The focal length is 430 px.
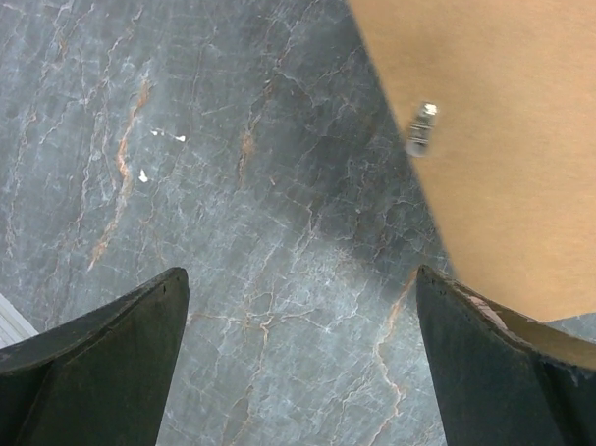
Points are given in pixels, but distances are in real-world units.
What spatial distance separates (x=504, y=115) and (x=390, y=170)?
154 mm

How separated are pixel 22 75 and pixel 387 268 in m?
0.357

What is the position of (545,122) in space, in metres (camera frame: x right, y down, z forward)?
(0.099, -0.041, 0.167)

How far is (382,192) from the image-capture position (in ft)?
1.070

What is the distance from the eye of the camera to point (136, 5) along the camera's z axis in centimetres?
34.9

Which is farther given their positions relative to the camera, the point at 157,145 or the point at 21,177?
the point at 21,177

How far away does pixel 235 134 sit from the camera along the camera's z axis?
1.128 ft

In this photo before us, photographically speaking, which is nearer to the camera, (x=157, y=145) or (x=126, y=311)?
(x=126, y=311)

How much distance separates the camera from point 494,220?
0.185 meters

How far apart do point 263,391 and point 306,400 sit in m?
0.037

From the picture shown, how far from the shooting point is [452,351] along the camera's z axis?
4.33 inches

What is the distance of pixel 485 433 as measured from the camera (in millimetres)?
90

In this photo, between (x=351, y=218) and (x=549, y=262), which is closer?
(x=549, y=262)

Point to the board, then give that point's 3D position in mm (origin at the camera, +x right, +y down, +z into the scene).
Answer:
(569, 132), at (109, -36, 166)

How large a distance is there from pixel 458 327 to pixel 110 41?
0.366m

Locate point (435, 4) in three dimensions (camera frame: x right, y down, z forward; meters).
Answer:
(0.053, -0.085, 0.163)

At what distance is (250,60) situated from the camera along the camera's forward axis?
336 mm

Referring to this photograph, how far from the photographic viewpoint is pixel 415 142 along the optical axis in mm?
181
